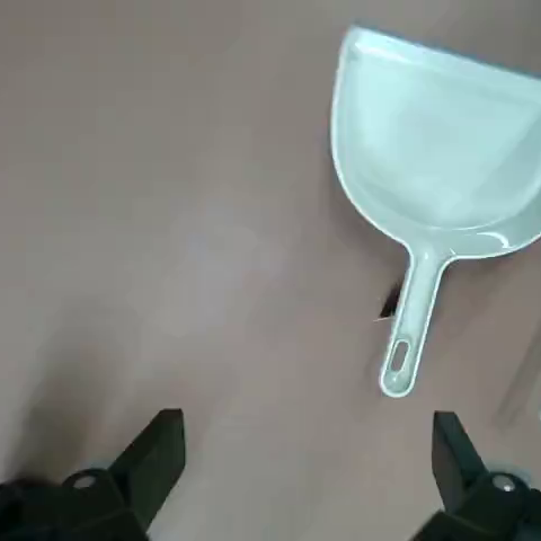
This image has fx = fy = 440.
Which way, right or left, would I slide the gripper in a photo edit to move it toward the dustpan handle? right
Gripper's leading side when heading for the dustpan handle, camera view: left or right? right
